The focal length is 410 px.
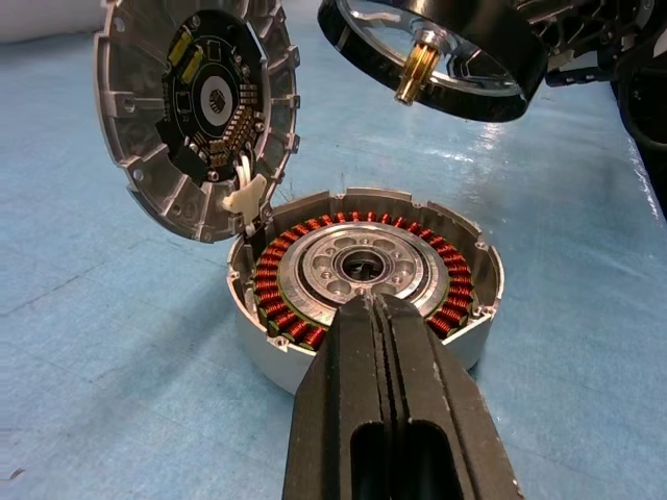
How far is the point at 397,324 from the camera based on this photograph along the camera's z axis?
0.262 ft

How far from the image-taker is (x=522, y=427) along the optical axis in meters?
0.13

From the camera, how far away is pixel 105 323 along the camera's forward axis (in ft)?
0.52

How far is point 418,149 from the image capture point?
293mm

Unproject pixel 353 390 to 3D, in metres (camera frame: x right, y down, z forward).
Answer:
(0.003, 0.022, 0.066)

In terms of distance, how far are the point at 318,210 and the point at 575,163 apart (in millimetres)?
210

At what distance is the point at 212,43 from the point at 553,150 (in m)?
0.26

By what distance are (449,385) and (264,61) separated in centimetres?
13.1

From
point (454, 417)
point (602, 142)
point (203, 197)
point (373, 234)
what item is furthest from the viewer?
point (602, 142)

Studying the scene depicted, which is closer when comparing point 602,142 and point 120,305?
point 120,305

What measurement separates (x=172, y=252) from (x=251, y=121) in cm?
7.8

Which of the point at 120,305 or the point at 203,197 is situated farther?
the point at 120,305

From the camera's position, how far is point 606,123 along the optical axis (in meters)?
0.35

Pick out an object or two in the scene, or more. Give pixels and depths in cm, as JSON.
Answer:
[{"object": "motor housing", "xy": [365, 282], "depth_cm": 13.9}, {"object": "lid", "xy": [198, 109], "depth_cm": 12.8}]

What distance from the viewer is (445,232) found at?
0.542 feet

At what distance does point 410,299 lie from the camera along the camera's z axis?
13.5cm

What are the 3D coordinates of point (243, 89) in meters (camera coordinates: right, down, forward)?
(-0.033, -0.058, 0.145)

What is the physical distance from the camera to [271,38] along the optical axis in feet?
0.49
